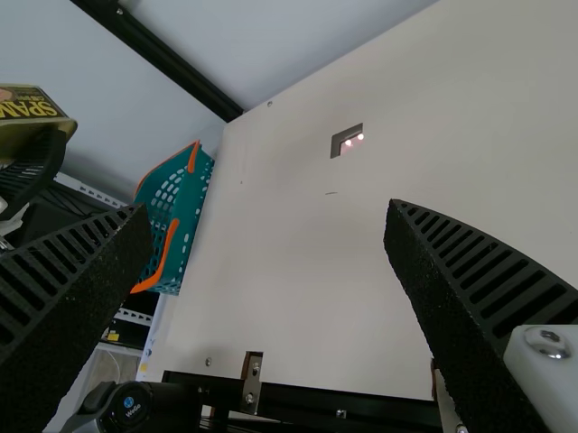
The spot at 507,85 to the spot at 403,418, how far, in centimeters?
~40.7 cm
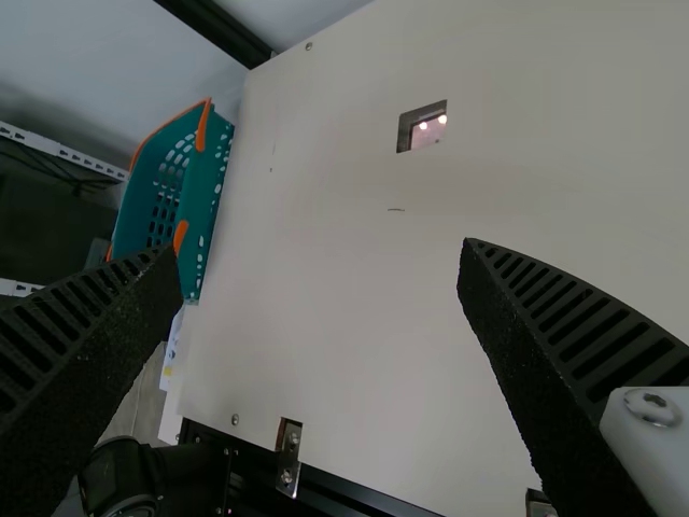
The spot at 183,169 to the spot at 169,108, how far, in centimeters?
~22.7 cm
